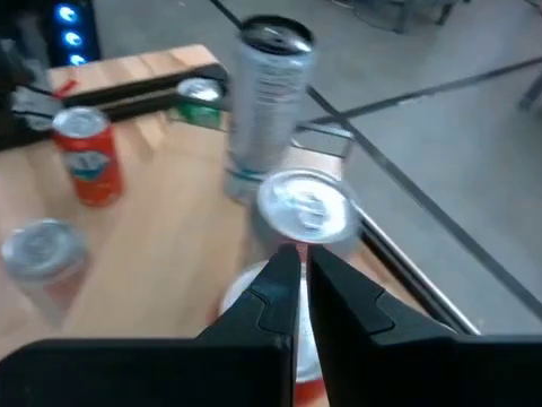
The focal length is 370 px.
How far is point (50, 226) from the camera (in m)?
0.328
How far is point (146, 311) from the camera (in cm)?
27.0
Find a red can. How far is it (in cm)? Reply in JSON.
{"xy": [80, 123], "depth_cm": 41.8}
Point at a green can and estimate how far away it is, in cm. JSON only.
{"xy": [195, 88], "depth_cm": 49.1}
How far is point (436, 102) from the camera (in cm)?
241.1
